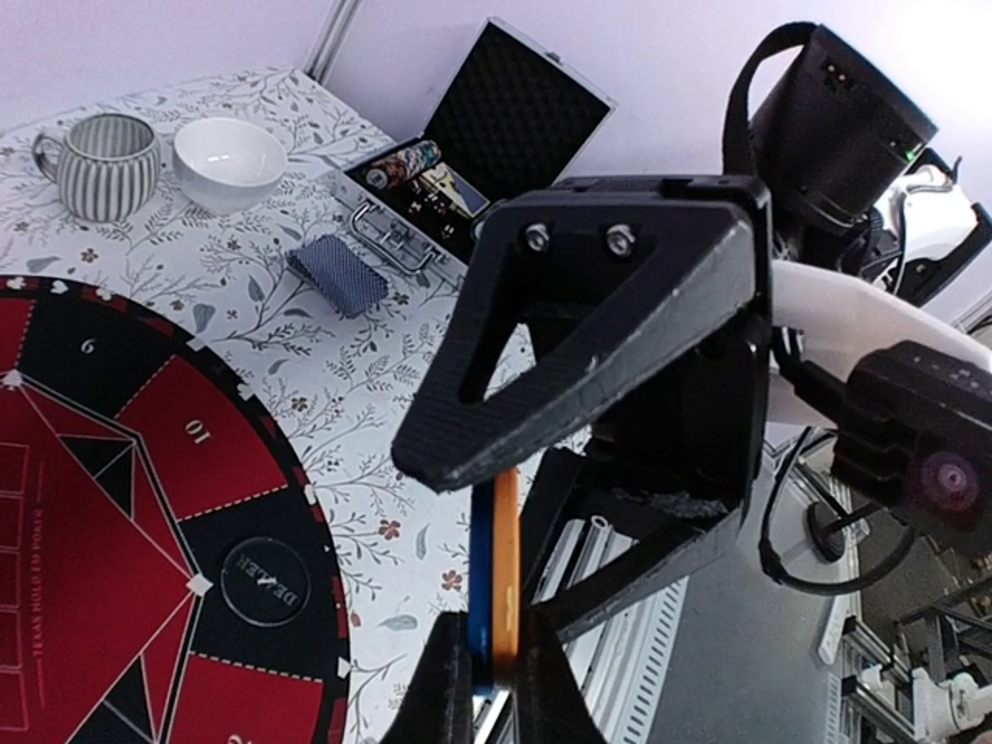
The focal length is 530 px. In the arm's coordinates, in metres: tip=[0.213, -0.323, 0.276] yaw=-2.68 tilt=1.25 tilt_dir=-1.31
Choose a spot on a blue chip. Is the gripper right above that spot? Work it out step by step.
Blue chip: at (481, 574)
Spot straight below the gripper: (264, 700)
Error right in the image ~ -0.014 m, ignoring height (the point only appears right of the landing spot because of the viewpoint)
Error up in the image ~ 0.004 m
Image right, in the arm's axes = (cos(yaw), sin(yaw)) = (cos(-2.68), sin(-2.68)) = (-0.895, -0.445)
Image up, in the arm's axes = (-sin(yaw), cos(yaw)) = (0.445, -0.895)
Move = error right * image right + error up * image up = -0.014 * (-0.895, -0.445) + 0.004 * (0.445, -0.895) = (0.014, 0.003) m
Goal = tip + move = (0.213, -0.323) + (0.014, 0.003) = (0.227, -0.320) m
Distance to move = sqrt(0.014**2 + 0.003**2) = 0.014 m
Lined up (within 0.02 m)? 0.014 < 0.02, so yes
